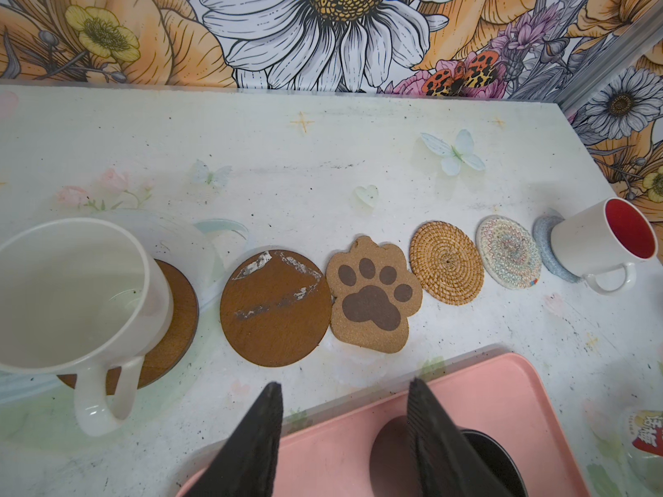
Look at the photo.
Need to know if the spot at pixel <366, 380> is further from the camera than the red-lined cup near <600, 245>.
No
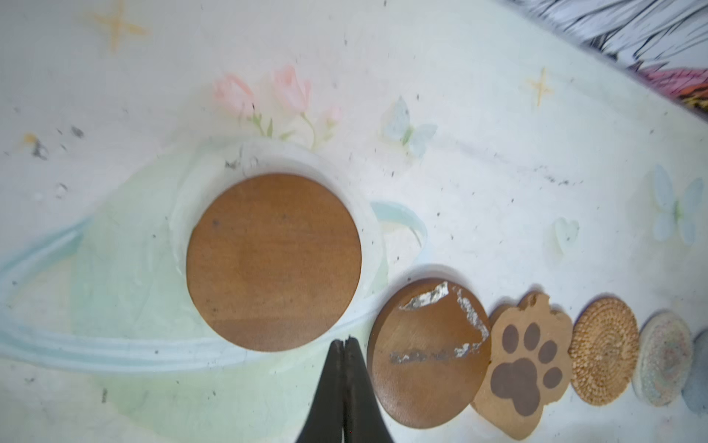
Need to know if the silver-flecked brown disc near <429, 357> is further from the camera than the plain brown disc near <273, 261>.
Yes
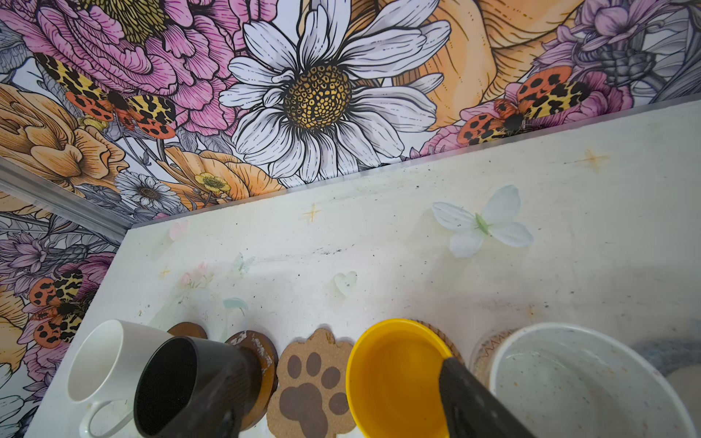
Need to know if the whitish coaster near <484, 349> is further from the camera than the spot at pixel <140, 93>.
No
